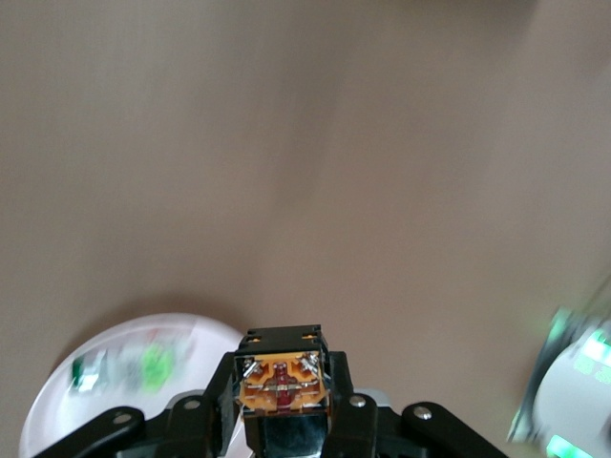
How far away does the orange switch seen at <283, 385> sit from the point where this was shot (m)? Answer: 0.135 metres
How far away does the spot at <136, 357> sit from the point where this was shot (m)? Answer: 0.277 metres
How far away does the spot at <237, 156> sit from the point where this was shot (m)? Answer: 0.309 metres
